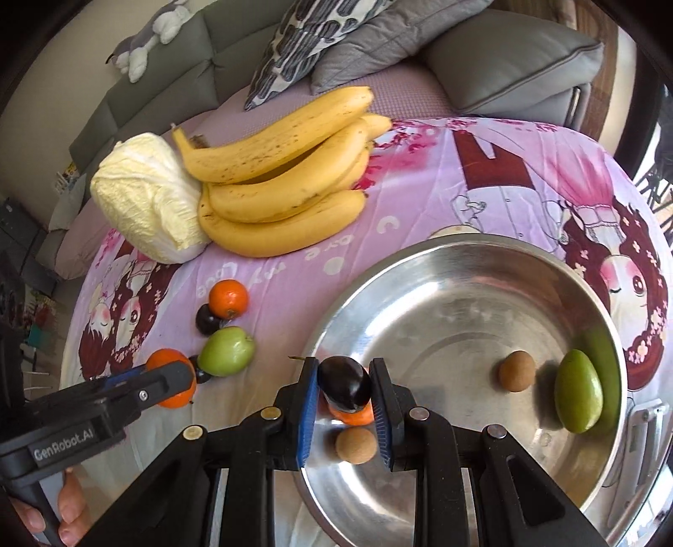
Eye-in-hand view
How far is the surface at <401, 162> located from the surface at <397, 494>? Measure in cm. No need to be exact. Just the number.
31
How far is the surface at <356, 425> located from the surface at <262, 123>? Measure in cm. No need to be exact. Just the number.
49
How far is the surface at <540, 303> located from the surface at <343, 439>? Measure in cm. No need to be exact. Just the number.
17
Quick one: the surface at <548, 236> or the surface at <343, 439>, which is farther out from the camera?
surface at <548, 236>
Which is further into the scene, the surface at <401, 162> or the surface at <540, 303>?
surface at <401, 162>
